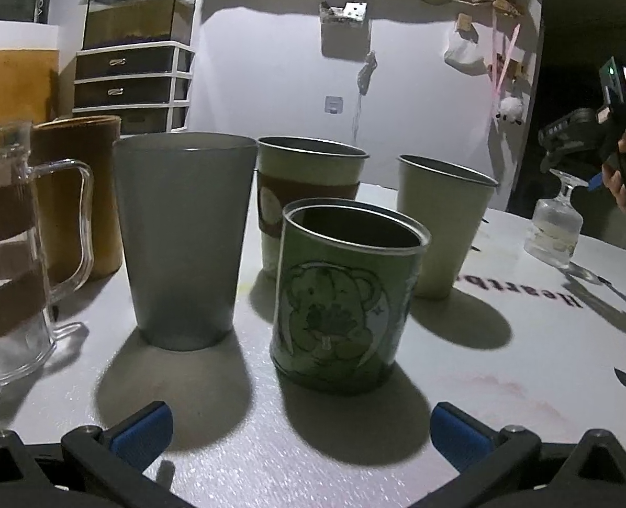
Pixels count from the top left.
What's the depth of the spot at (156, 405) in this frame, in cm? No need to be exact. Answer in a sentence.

The spot at (156, 405) has a depth from the camera of 12cm.

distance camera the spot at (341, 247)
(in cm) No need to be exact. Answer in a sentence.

The depth of the spot at (341, 247) is 16cm.

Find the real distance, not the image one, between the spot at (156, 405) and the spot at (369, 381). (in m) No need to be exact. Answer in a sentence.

The distance of the spot at (156, 405) from the spot at (369, 381) is about 0.11m.

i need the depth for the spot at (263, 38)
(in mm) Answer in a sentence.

The range from the camera to the spot at (263, 38) is 1070mm.

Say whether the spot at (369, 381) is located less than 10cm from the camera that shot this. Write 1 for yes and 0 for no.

0

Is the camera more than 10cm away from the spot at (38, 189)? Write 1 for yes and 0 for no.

1

